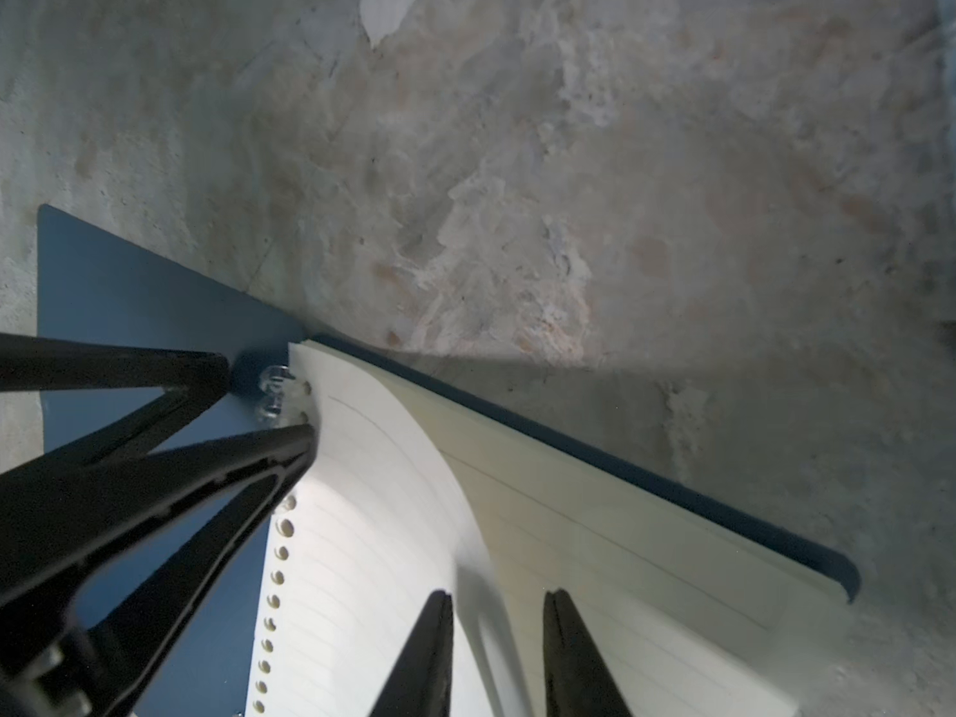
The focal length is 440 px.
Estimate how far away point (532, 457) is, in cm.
11.5
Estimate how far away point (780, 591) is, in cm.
9.8
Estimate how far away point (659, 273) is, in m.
0.097
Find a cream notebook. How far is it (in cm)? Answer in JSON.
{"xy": [704, 638], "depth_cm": 10.6}
